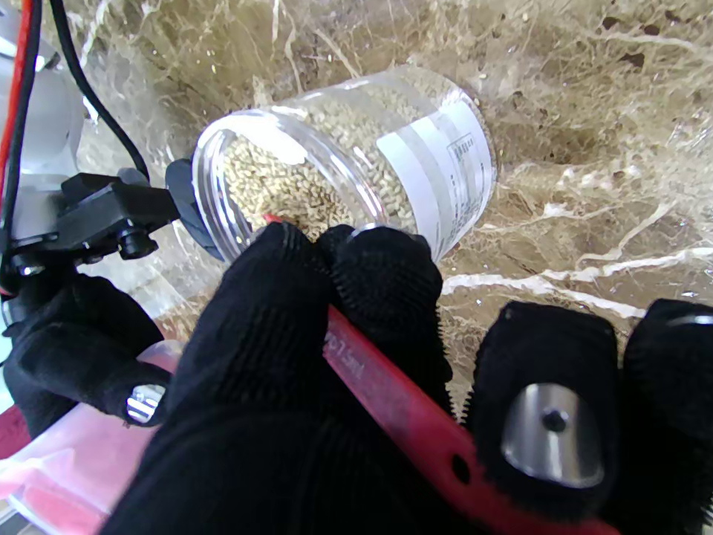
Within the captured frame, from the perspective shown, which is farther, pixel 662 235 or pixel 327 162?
pixel 662 235

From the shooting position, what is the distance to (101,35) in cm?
31.4

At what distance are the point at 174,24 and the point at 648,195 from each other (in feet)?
0.901

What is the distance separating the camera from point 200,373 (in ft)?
0.221

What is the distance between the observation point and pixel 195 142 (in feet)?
1.016

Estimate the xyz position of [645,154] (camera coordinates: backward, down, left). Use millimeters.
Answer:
(-135, -41, -103)

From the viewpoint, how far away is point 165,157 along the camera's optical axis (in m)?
0.346

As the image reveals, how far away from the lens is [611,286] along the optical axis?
167mm

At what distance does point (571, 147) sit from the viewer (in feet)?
0.491

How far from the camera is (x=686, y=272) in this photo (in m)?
0.146

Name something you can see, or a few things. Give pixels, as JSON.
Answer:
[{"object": "pink container", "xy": [73, 461]}, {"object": "red measuring spoon", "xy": [399, 404]}, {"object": "clear glass jar", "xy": [391, 149]}]

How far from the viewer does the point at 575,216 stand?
16.2cm

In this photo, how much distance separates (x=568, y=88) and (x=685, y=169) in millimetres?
50

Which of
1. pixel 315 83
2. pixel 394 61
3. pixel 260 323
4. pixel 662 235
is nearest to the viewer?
pixel 260 323

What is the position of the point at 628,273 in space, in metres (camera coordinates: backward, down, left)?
(-0.160, 0.002, -0.114)

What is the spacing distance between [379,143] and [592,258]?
0.109 m

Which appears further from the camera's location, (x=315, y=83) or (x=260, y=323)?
(x=315, y=83)

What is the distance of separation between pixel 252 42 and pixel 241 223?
0.131m
